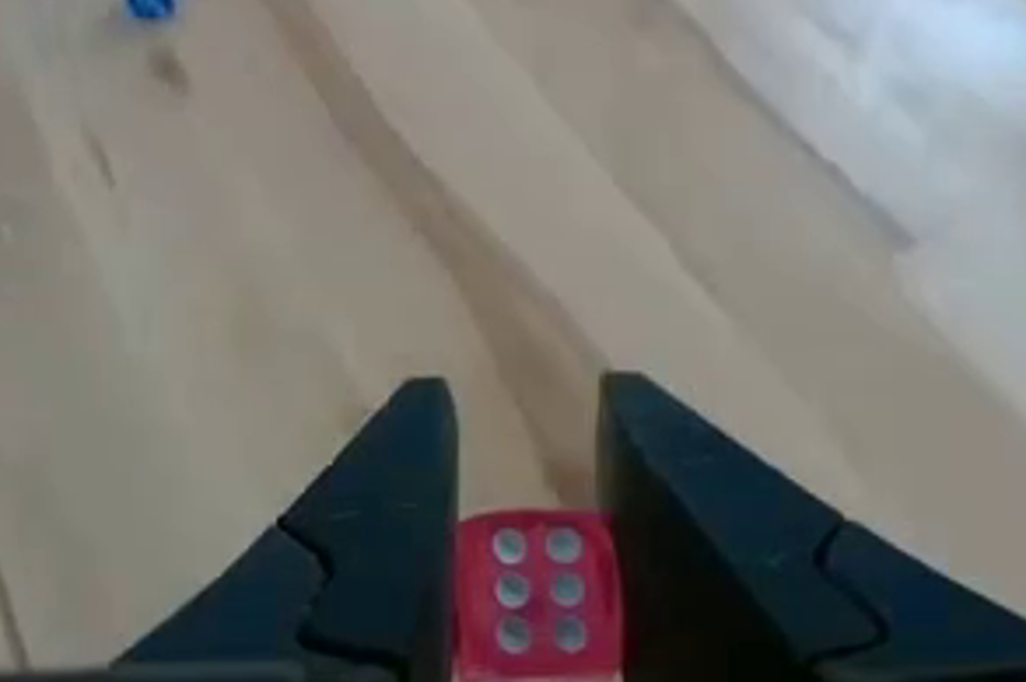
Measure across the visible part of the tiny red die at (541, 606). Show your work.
Actual size ~ 1.4 cm
Opposite edges: (541, 512), (541, 680)
Size in pixels = 680 - 512 = 168 px
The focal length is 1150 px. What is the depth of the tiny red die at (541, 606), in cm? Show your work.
Depth = focal length * actual size / size in pixels = 1150 * 1.4 / 168 = 9.6 cm
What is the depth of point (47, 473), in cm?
25.0
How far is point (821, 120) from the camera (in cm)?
32.2
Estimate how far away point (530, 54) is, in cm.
34.0
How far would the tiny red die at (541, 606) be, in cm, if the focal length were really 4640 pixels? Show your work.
Depth = focal length * actual size / size in pixels = 4640 * 1.4 / 168 = 38.7 cm
